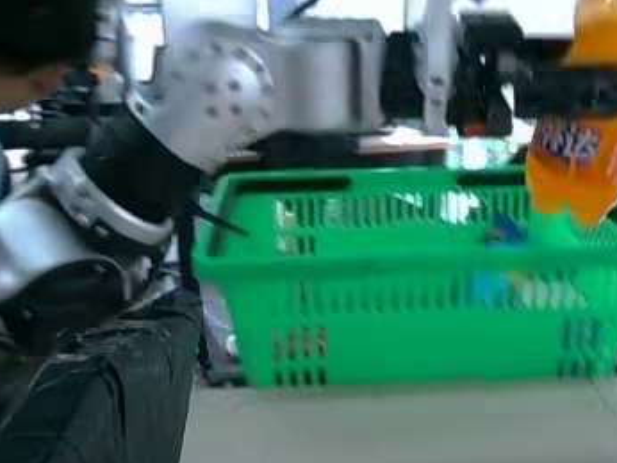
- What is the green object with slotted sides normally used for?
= It is a basket used for holding and carrying things.
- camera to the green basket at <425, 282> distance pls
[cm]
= 57.5
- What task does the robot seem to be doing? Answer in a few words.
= Moving an orange package at a basket
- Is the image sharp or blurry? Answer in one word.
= Blurry
